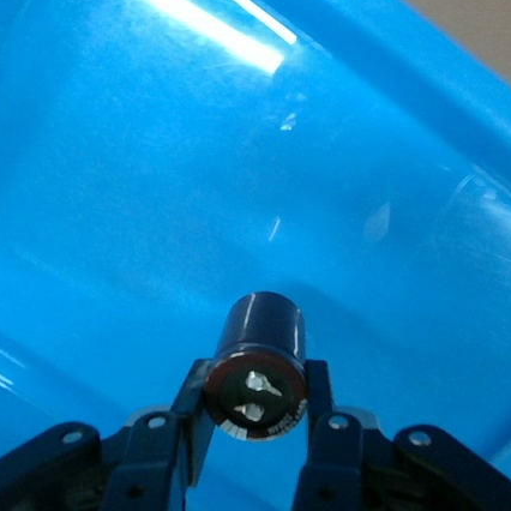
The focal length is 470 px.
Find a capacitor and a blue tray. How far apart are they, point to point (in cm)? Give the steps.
Capacitor: at (256, 391), depth ~ 14.0 cm
Blue tray: at (157, 127), depth ~ 18.9 cm
Offset across the image ~ 10.0 cm
Depth offset = 18.9 - 14.0 = 4.9 cm
Total distance = sqrt(offset across the image**2 + depth offset**2) = sqrt(10.0**2 + 4.9**2) = 11.1 cm
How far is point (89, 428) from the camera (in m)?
0.114
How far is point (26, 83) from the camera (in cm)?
18.7
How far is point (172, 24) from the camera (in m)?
0.178
